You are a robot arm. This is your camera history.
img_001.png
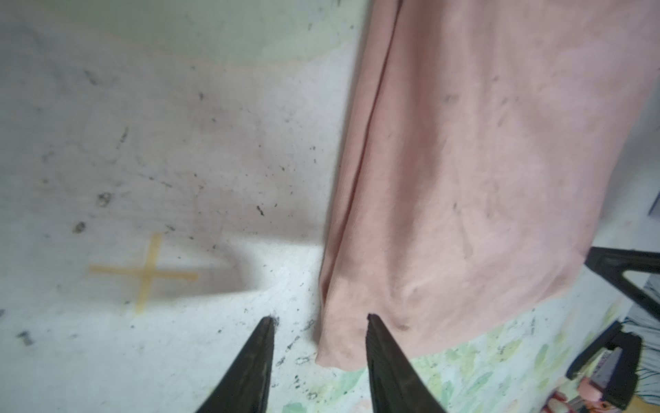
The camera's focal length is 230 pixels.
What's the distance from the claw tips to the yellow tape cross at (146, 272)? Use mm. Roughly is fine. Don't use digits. seventy millimetres
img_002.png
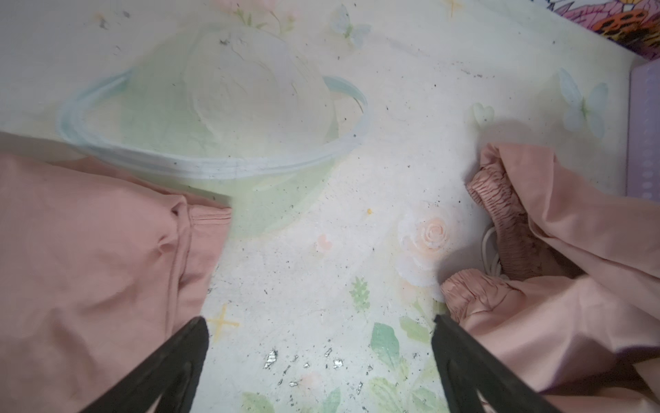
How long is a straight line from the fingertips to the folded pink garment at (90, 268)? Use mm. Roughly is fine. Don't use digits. one hundred eighty-six millimetres
